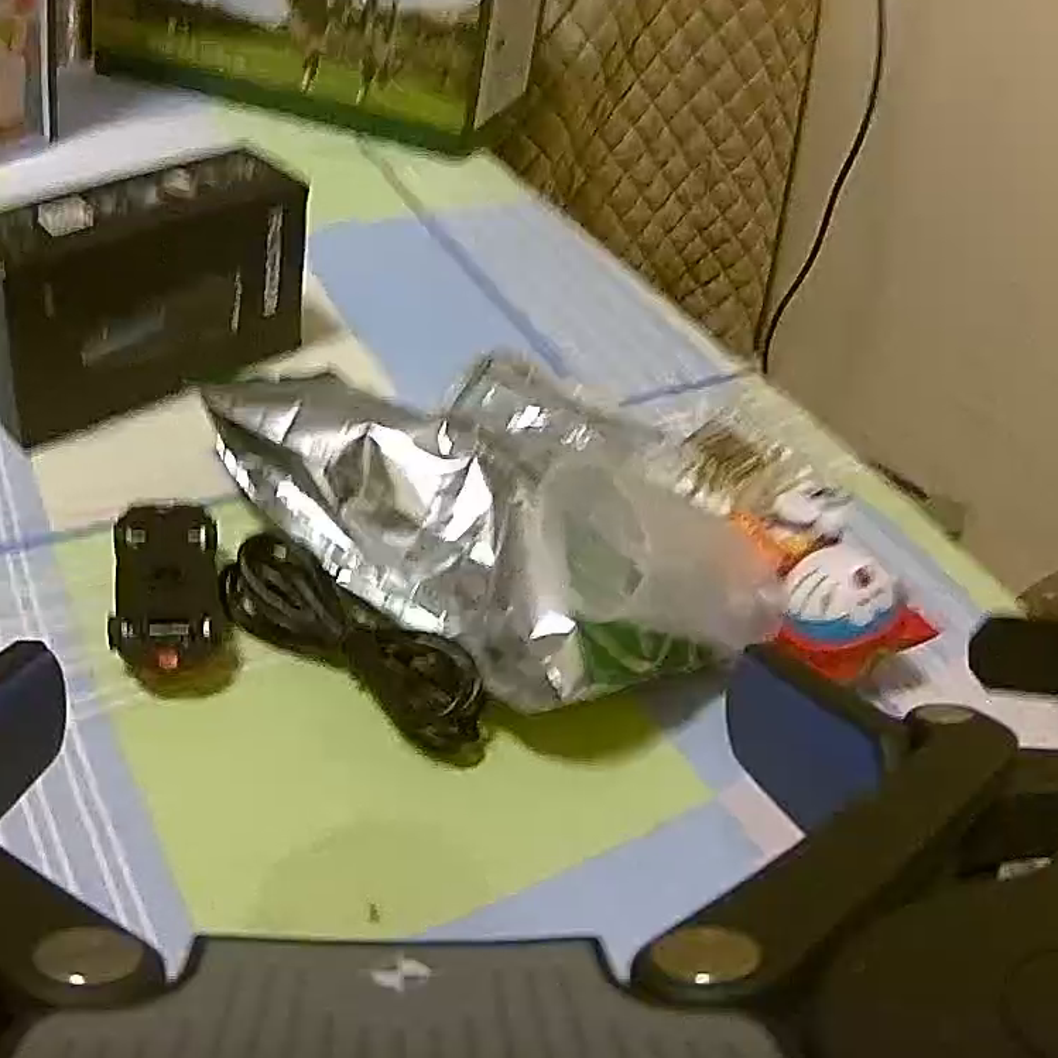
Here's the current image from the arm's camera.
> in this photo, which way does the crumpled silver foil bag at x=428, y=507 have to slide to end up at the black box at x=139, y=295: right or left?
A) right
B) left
B
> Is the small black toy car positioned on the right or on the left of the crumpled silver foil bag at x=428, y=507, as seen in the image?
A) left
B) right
A
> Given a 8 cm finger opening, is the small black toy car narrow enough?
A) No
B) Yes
B
